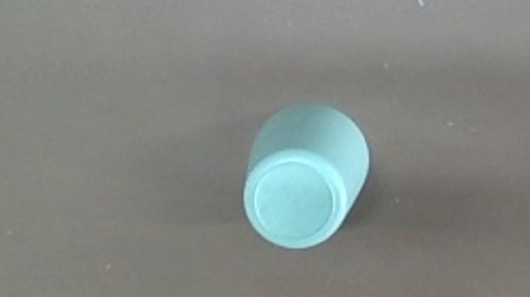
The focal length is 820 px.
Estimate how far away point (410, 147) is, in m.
0.527
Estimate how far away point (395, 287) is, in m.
0.543
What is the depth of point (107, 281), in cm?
54.3
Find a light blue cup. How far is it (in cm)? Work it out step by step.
Location: (308, 158)
Edge pixels: (253, 151), (352, 200)
Apparent span = sqrt((352 - 253)^2 + (200 - 151)^2) = 110 px
Physical span ≈ 6.1 cm
Distance from the camera = focal length * physical span / apparent span = 820 * 6.1 / 110 = 45.5 cm
